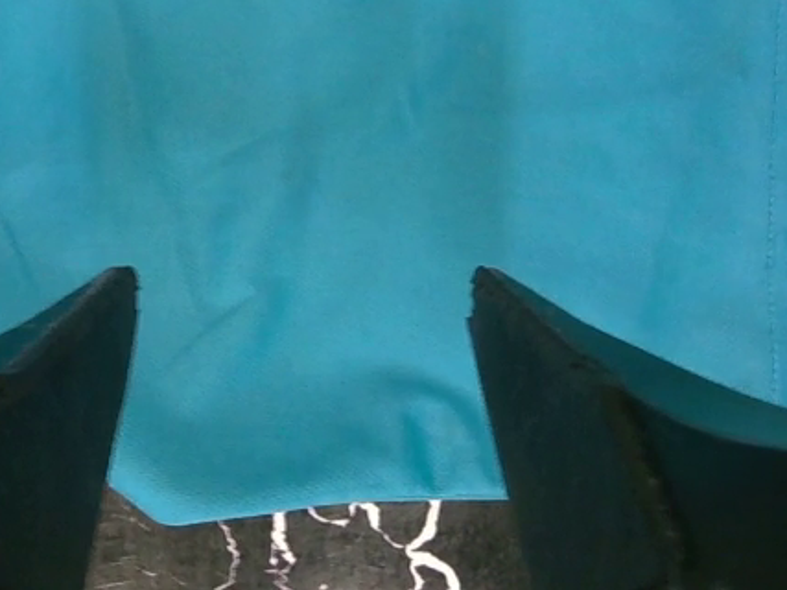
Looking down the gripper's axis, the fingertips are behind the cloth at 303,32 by 9.7 cm.
